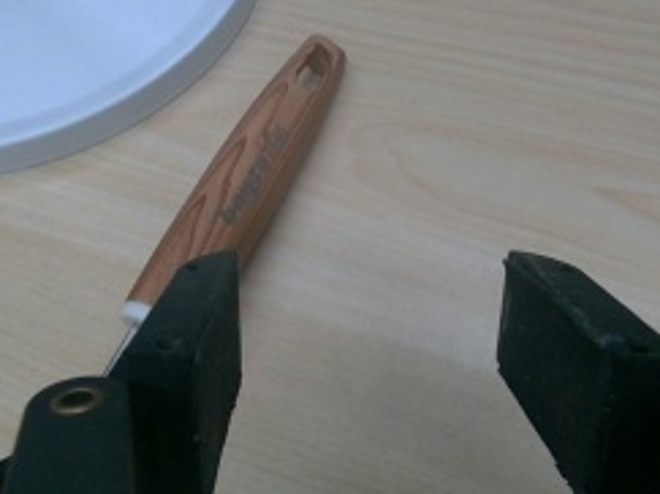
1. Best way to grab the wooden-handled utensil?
Line the jaws up across the handle and close on its sides near the middle.
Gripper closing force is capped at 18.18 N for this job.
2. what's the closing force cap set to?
The closing force is capped at 18.18 N.
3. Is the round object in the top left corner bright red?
No, it's pale white-grey.
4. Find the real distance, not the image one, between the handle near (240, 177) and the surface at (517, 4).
About 13.8 cm apart.
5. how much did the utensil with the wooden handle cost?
Can't tell from a photo.
